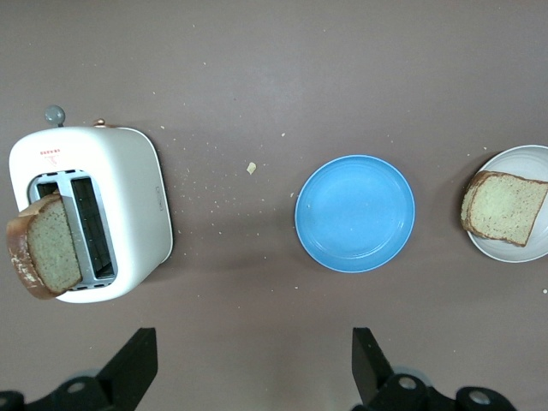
(1) please estimate depth for pixel <443, 259>
Tell me briefly.
Solution: 59 cm from the camera.
(2) Depth estimate for pixel <520, 338>, please. Tell me briefly.
Solution: Close to 62 cm.
(3) How far into the scene is pixel <27, 260>, counting from the camera? Answer in a sentence.
Solution: I'd say 33 cm.
(4) What is the distance between the camera and pixel <193, 162>? Tell me briefly.
Solution: Maybe 55 cm.
(5) Are the camera and pixel <2, 149> more than 100 cm apart?
Solution: no
(6) Give an estimate of the distance between pixel <193, 162> and pixel <218, 106>. Answer in a sentence.
Solution: My estimate is 10 cm.
(7) Pixel <358, 370> — depth? Tell me briefly.
Solution: Roughly 14 cm from the viewpoint.
